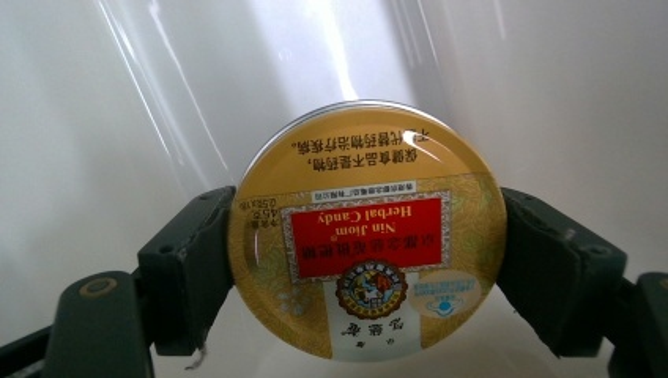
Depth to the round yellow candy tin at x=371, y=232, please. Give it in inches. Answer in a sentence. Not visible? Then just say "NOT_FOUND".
The camera is 3.2 inches from the round yellow candy tin at x=371, y=232.

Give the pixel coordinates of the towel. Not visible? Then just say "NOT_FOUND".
NOT_FOUND

